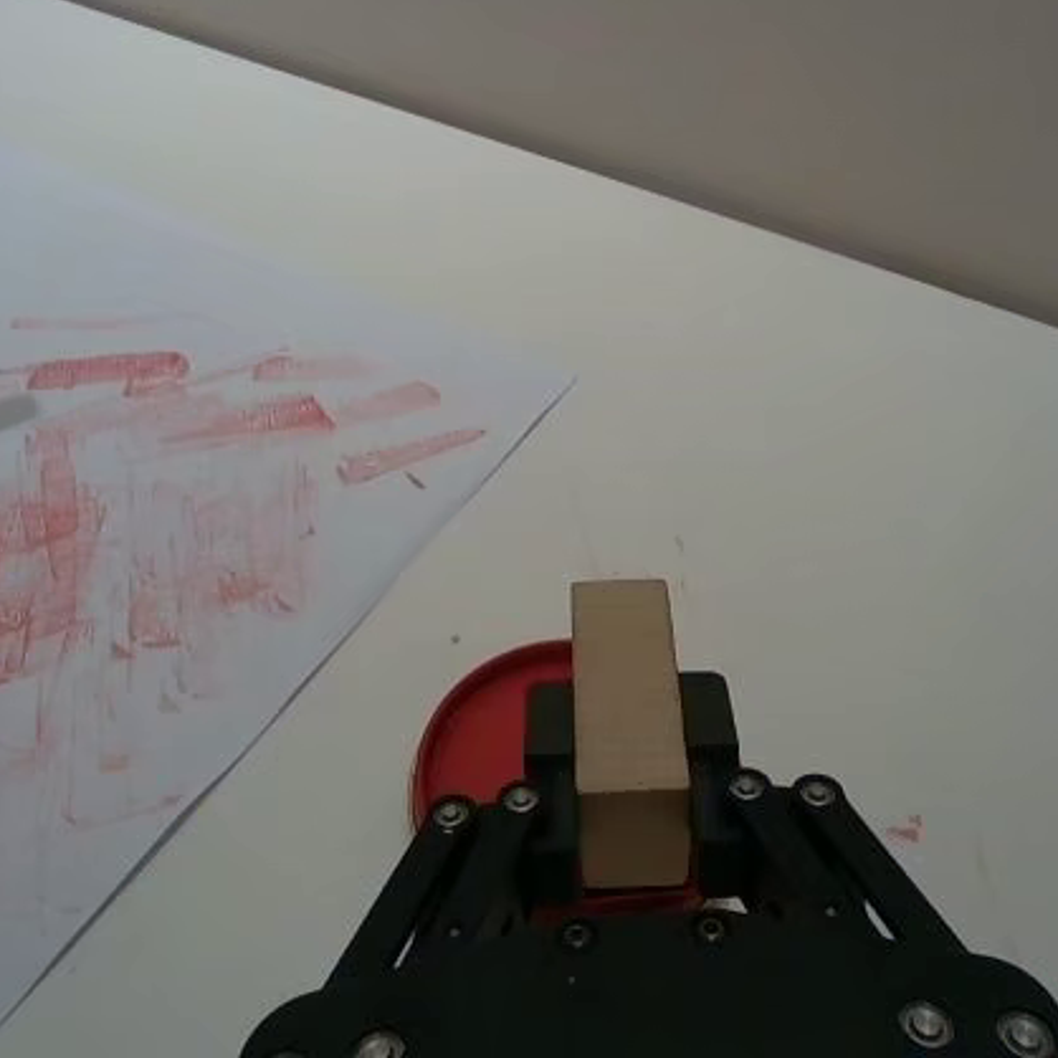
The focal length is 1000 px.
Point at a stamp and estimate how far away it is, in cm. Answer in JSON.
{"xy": [628, 717], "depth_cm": 15.5}
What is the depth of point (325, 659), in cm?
21.5
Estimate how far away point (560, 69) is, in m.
0.40
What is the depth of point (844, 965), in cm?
10.4
